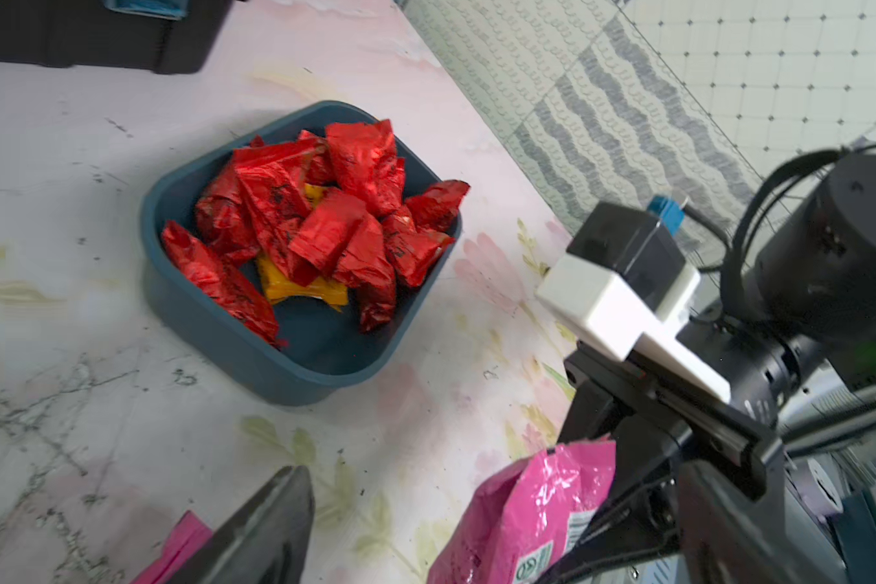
With y measured upward from the image's bottom edge, is the y of the pink packet at (534, 505) greater than the y of the yellow packet at (323, 289)?
Answer: No
If the pink packet at (534, 505) and the yellow packet at (323, 289) swapped places, on which side of the yellow packet at (323, 289) would the pink packet at (534, 505) then be in the image, right or left?
Answer: Left
Does the yellow packet at (323, 289) fail to be farther from the lens than the pink packet at (534, 505)?
Answer: No
From the camera's view, which side of the pink packet at (534, 505) should you push, left or right, to slide it away from the yellow packet at (323, 289)?
Answer: Left
